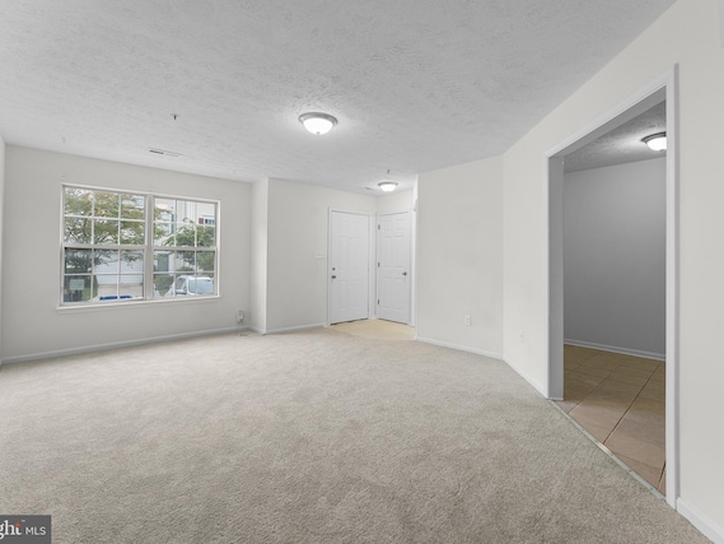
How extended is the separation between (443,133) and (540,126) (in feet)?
3.04

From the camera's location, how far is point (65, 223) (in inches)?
176

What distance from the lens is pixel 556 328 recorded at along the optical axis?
120 inches

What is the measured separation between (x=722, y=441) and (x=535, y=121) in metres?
2.83

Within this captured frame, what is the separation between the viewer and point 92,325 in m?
4.61

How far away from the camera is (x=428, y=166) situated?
15.6 ft

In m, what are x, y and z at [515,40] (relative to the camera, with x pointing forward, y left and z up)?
(2.04, -0.95, 1.42)

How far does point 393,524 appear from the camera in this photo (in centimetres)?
157

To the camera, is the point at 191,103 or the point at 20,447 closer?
the point at 20,447

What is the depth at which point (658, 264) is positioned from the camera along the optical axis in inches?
172

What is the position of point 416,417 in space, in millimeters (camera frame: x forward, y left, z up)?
(2662, -440, -1155)

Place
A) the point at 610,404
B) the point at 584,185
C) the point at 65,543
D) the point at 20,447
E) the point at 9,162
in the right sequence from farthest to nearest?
the point at 584,185 > the point at 9,162 > the point at 610,404 > the point at 20,447 > the point at 65,543

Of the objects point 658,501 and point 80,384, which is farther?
point 80,384

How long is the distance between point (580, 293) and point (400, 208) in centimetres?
343

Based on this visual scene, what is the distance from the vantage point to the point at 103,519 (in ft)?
5.34

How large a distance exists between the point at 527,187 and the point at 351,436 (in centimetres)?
296

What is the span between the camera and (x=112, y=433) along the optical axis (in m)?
2.44

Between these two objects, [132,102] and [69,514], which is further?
[132,102]

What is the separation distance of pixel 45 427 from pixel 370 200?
5.81 m

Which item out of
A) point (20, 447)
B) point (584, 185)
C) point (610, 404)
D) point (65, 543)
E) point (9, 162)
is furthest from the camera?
point (584, 185)

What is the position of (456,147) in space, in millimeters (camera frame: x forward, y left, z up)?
(3934, -1119, 1476)

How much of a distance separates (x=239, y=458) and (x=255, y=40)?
2.60 m

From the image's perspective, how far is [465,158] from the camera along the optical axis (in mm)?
4367
